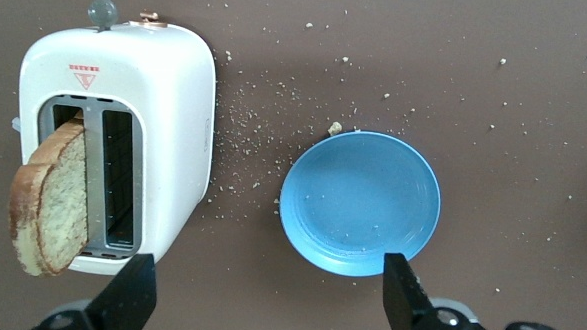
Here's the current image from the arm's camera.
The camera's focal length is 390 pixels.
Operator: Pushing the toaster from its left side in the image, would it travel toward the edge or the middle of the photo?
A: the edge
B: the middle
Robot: B
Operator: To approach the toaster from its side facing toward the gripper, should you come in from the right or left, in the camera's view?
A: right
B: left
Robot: A
